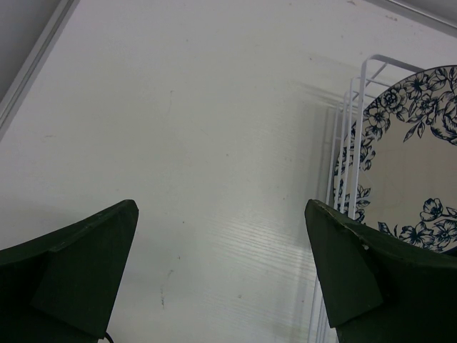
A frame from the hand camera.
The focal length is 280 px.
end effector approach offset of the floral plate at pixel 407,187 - 9.7 cm
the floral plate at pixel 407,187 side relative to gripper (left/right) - right
